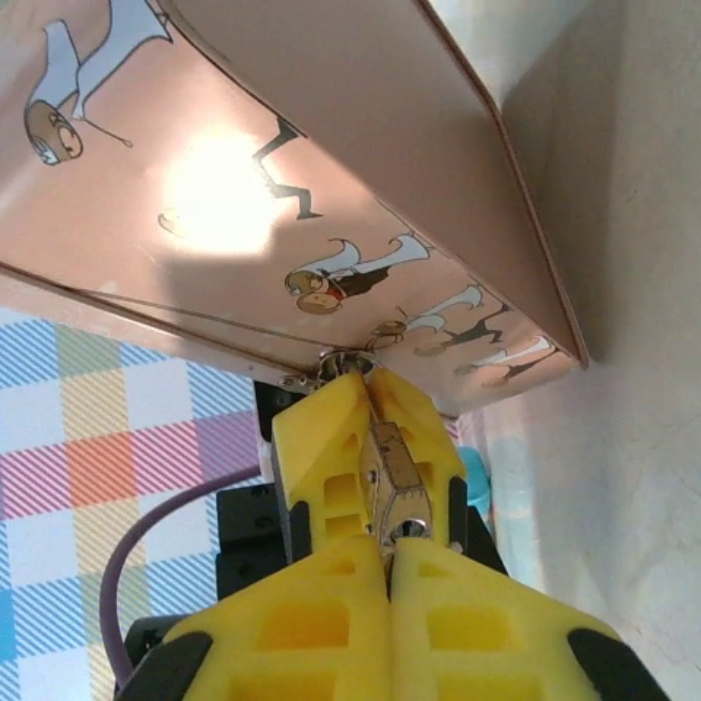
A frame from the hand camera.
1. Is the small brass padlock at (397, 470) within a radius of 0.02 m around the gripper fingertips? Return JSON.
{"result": false}
